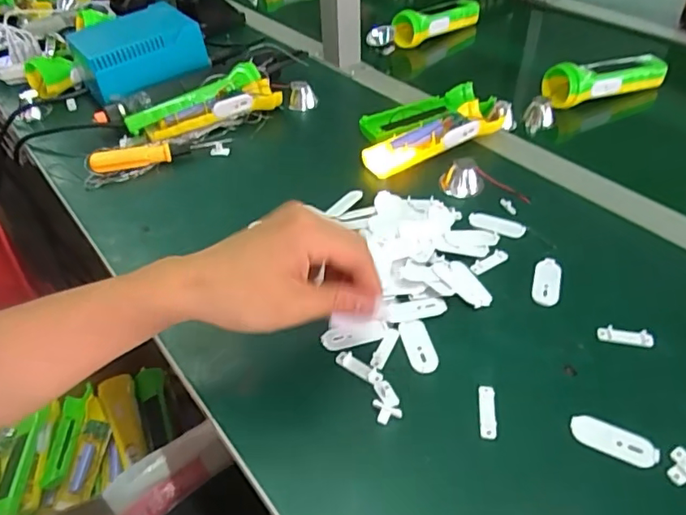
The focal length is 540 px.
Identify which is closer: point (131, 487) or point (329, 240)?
point (329, 240)

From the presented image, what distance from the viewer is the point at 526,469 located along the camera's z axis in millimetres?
338

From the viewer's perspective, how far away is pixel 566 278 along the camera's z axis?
0.452 meters

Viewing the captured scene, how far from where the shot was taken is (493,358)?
0.392 metres

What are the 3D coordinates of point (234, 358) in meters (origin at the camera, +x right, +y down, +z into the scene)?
(-0.080, 0.075, 0.405)

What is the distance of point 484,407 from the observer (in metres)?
0.363

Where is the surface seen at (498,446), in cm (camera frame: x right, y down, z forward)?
(9.9, 12.0, 35.0)

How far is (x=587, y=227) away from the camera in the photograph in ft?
1.667

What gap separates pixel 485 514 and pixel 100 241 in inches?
16.32

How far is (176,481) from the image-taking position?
0.581 metres

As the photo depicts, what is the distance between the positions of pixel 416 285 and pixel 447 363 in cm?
7.3

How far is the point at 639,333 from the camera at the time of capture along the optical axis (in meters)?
0.404

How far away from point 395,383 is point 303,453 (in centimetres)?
7.9

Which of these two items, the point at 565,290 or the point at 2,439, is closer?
the point at 565,290

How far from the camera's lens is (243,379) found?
39.2 cm

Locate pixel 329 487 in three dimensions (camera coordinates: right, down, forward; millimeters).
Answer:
(-8, 139, 335)

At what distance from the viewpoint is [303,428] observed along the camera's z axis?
0.364m

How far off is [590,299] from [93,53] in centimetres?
61.0

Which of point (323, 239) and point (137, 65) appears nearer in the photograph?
point (323, 239)

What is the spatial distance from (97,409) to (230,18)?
0.673 m

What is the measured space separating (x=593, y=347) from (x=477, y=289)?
0.307 ft

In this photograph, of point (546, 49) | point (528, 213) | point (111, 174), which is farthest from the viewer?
point (546, 49)

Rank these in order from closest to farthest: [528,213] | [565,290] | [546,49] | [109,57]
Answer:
[565,290], [528,213], [109,57], [546,49]
